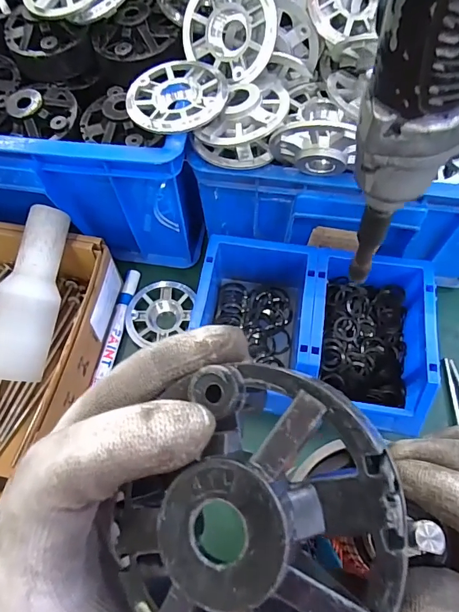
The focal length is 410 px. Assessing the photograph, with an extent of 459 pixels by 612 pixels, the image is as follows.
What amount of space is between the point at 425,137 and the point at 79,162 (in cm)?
27.7

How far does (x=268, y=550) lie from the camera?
88 millimetres

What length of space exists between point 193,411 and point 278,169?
0.28 metres

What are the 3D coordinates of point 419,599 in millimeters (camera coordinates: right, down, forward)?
(58, 90, 126)

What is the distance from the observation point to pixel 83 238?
392 millimetres

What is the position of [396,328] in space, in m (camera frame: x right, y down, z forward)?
(0.165, 0.022, 0.406)

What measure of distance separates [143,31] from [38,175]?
0.15 m

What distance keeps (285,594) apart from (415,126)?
0.508ft

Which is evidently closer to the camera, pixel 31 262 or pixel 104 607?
pixel 104 607

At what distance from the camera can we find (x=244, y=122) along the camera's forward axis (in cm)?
32.2

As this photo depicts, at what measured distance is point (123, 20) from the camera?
353 mm

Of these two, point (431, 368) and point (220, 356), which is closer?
point (220, 356)

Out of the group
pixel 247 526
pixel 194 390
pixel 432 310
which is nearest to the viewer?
pixel 247 526

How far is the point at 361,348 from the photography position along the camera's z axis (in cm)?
39.8

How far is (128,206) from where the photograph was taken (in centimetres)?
41.6

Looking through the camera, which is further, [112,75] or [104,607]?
[112,75]

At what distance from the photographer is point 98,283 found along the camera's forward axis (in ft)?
1.24

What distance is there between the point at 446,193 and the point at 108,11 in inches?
12.67

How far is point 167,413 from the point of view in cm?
9.7

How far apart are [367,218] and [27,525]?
197mm

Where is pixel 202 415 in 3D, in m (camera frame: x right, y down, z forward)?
(-0.006, 0.027, 0.101)

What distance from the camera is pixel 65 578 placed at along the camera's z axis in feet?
0.35

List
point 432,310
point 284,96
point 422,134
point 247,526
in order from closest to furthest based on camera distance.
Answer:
point 247,526
point 422,134
point 284,96
point 432,310
